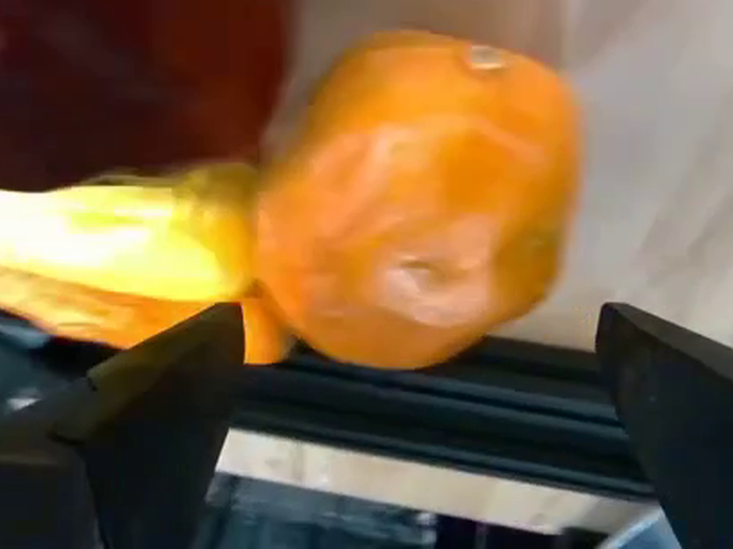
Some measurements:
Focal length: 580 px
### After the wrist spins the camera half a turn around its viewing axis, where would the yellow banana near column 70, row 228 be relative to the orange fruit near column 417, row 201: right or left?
Right

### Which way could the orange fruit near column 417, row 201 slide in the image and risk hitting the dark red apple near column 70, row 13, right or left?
Left

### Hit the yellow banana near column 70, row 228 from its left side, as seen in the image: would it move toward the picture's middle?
Yes

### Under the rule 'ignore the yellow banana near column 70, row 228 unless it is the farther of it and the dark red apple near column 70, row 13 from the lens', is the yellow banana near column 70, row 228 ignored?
No

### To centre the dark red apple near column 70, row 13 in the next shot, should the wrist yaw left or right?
Left

